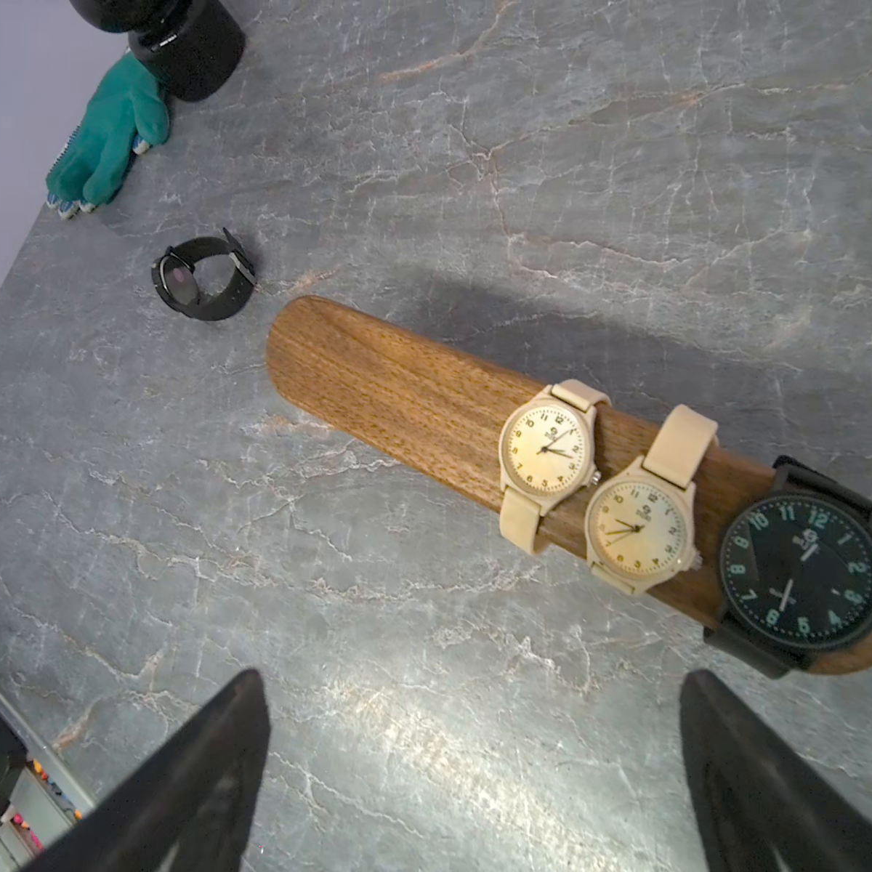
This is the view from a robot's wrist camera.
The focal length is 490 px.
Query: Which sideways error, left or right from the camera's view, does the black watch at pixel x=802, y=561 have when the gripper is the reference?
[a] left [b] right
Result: [b] right
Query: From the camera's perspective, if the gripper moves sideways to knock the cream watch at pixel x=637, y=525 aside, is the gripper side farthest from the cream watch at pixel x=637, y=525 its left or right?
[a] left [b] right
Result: [a] left
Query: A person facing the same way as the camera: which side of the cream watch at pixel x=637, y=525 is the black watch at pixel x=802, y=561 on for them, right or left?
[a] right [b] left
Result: [a] right
